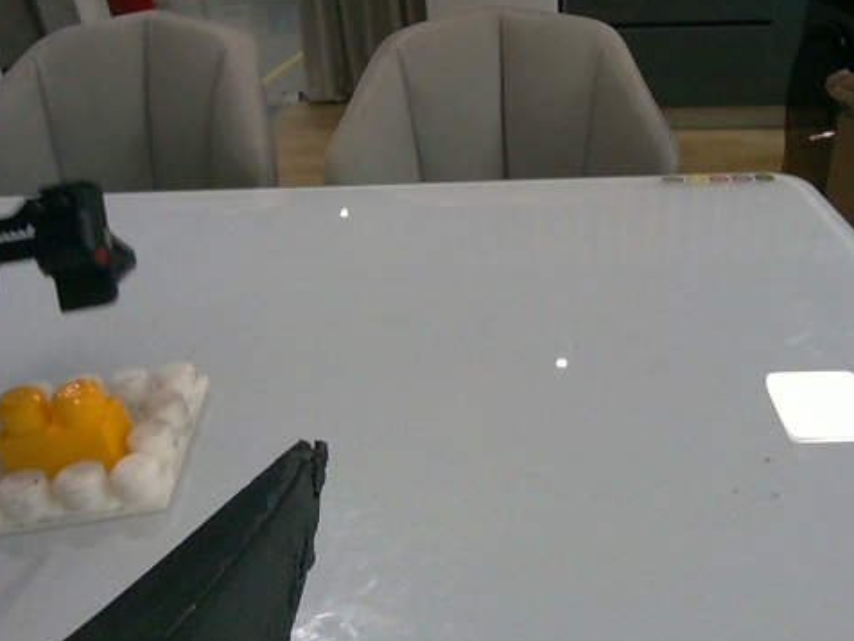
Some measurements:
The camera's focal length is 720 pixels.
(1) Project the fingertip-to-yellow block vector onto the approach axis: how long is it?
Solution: Around 0.247 metres forward.
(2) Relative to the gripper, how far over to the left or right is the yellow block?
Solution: From here, 0.298 metres left.
